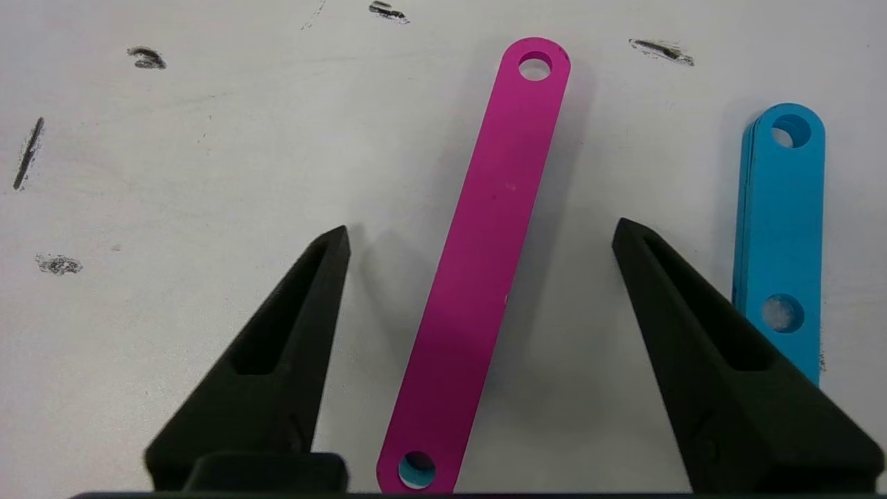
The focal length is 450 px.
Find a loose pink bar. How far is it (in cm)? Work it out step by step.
Pixel: (478, 263)
Endpoints: (441, 258), (513, 279)
Span in the image = √((513 - 441)² + (279 - 258)²) = 75 px
Real span ≈ 2.0 cm
Depth = focal length · real span / span in the image = 450 · 2.0 / 75 = 12.0 cm
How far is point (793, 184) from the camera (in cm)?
12.0
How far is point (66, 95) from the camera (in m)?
0.156
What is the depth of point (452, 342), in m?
0.115
